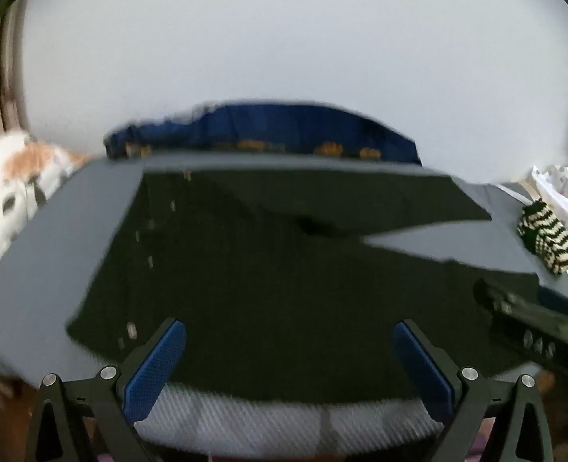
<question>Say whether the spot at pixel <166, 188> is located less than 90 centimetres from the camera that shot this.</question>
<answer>yes</answer>
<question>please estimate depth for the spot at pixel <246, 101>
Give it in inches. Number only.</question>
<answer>22.0</answer>
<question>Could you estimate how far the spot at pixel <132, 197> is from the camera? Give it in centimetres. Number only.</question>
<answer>40.9</answer>
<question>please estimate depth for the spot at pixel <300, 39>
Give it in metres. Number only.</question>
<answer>0.460</answer>
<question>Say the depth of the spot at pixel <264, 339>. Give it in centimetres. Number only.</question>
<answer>22.2</answer>
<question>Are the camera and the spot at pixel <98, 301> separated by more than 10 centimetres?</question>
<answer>yes</answer>
